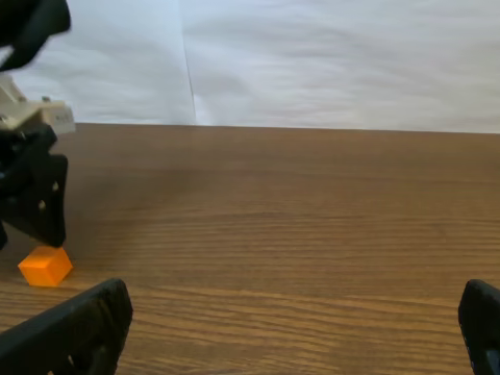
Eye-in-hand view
**Question:** What is the distance that the fingertips are from the orange cube?
**Answer:** 30.8 cm.

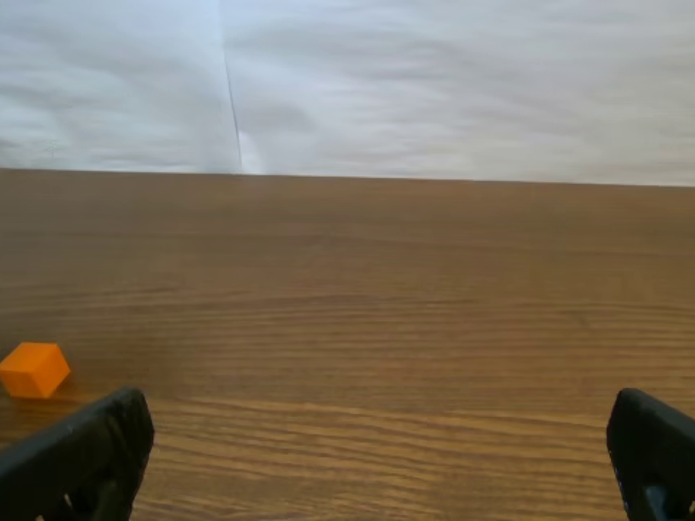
**Question:** What is the distance that the fingertips are from the orange cube?
**Answer:** 30.8 cm.

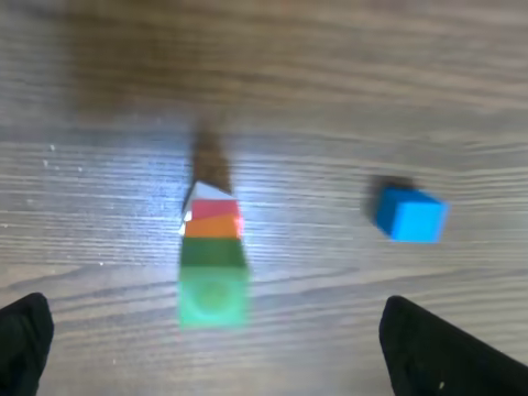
**Question:** What is the distance that the fingertips are from the blue plastic cube?
**Answer:** 16.1 cm.

